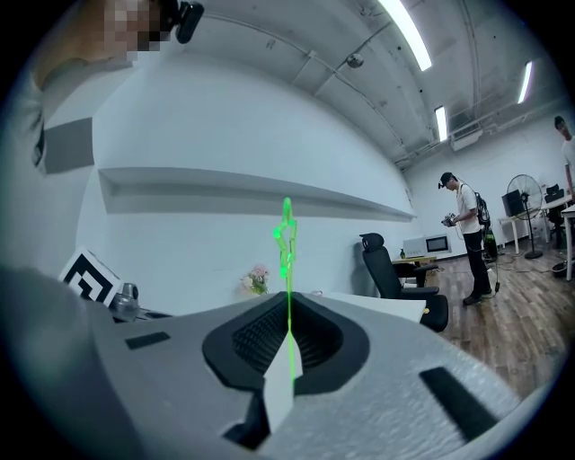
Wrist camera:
point (392, 240) or point (321, 117) in front = point (321, 117)
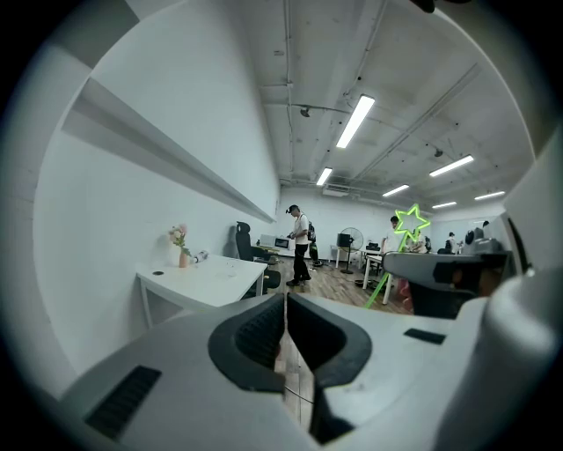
point (287, 263) or point (270, 136) in front = point (270, 136)
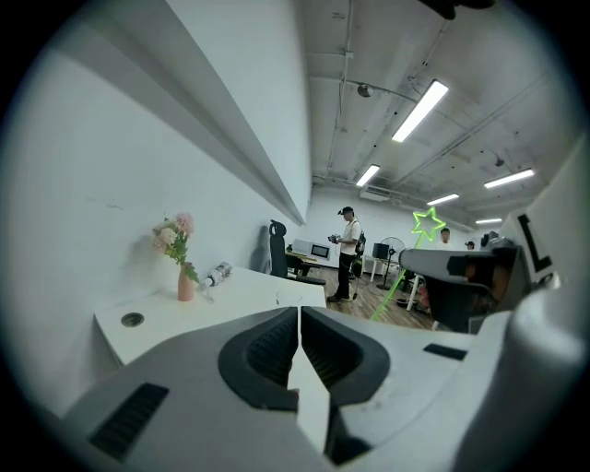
point (324, 116) or point (367, 252) in front = point (324, 116)
